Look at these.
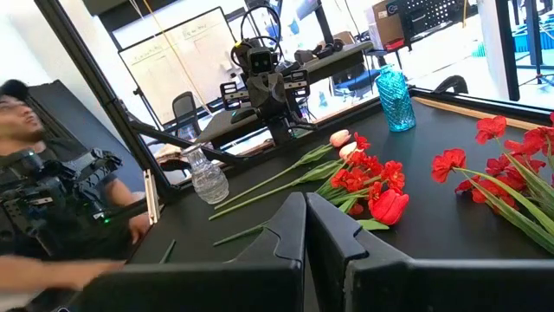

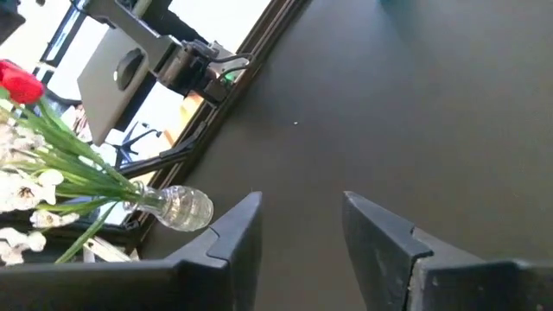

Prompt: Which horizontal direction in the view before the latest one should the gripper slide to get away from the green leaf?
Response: Left.

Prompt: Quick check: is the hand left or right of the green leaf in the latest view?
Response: Right.

